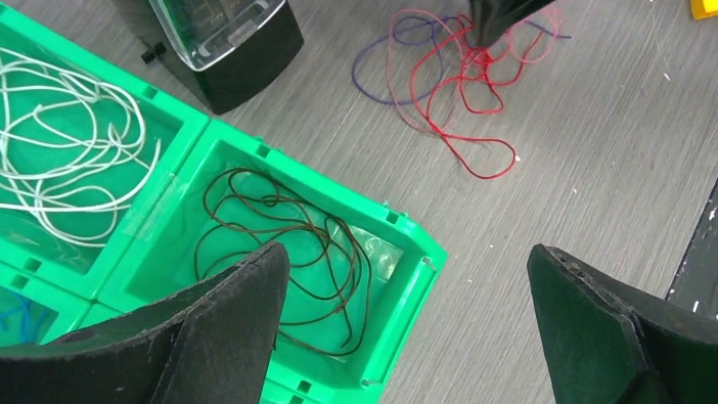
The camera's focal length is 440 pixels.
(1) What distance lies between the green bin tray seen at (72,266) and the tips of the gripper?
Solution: 21.6 centimeters
